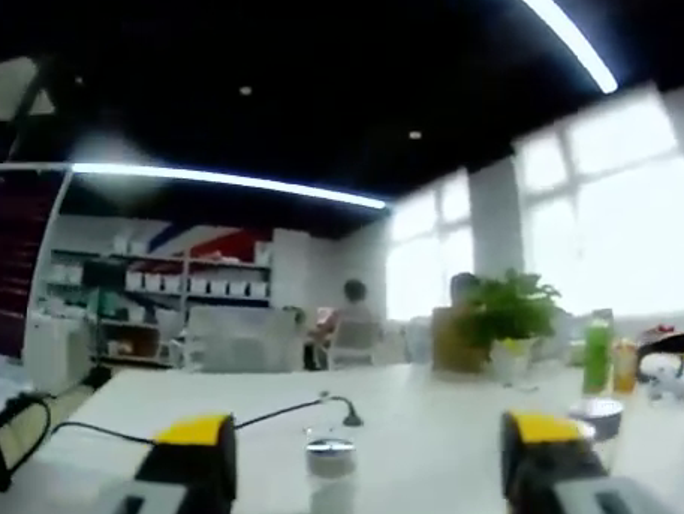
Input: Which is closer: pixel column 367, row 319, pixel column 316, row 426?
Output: pixel column 316, row 426
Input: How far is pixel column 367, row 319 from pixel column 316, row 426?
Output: ~2.29 m
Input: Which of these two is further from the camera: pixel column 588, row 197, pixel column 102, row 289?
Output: pixel column 102, row 289
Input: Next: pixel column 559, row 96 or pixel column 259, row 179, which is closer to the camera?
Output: pixel column 559, row 96
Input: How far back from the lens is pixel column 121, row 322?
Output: ~3.80 m
